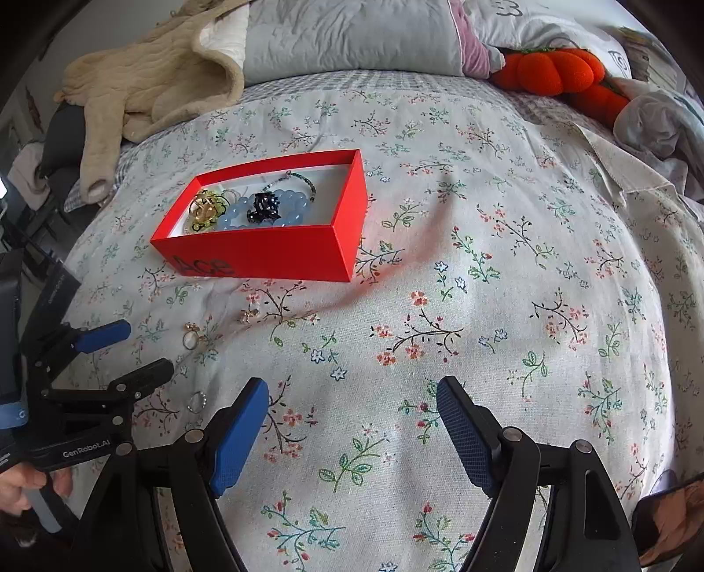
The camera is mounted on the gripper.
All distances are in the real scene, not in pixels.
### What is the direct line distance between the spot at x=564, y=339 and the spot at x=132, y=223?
0.526 meters

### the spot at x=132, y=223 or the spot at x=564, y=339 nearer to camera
the spot at x=564, y=339

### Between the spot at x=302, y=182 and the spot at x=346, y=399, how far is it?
0.169 meters

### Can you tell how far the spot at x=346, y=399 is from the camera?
0.155 meters

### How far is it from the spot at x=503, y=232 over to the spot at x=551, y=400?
0.144 meters

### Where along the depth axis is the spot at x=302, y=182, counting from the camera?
0.203 meters

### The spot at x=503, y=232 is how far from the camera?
0.204 meters

